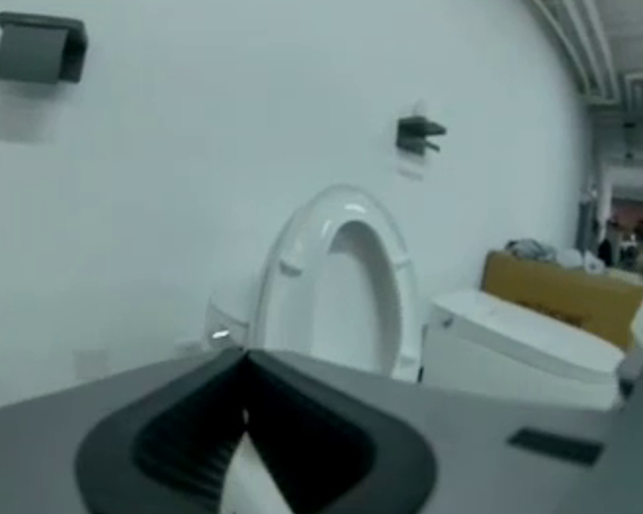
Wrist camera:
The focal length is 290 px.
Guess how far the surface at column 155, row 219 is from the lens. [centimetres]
59.8
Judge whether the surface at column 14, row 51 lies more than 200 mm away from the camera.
Yes.
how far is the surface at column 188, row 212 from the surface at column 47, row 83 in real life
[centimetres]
41.6
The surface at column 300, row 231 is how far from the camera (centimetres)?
44.6
